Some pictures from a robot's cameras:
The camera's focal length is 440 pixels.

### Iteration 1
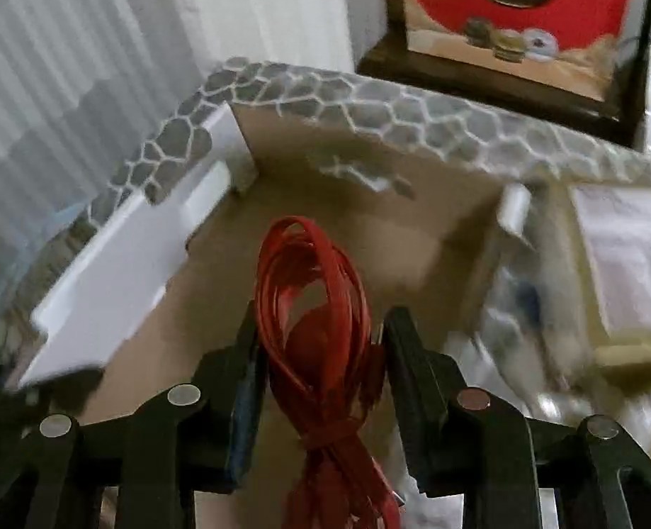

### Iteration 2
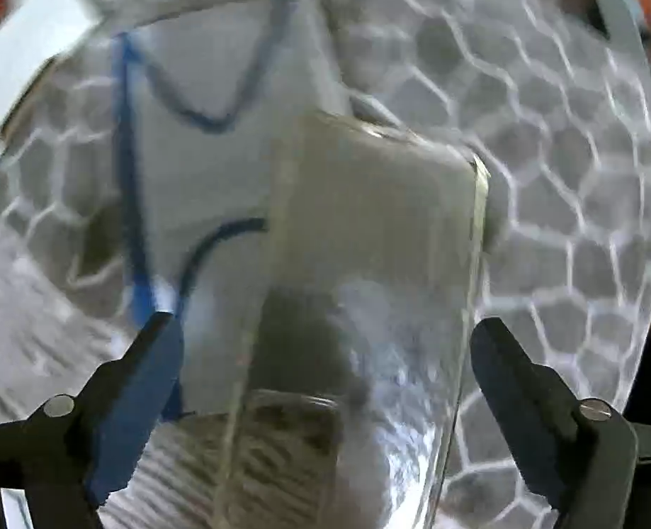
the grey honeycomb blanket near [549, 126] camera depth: 166 millimeters.
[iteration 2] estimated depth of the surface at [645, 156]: 167 millimeters.
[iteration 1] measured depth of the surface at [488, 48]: 542 millimeters.
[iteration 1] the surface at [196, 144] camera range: 241 millimeters.
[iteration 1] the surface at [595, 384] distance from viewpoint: 153 millimeters.
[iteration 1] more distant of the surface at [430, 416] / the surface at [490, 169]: The surface at [490, 169].
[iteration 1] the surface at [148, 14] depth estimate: 362 millimeters.
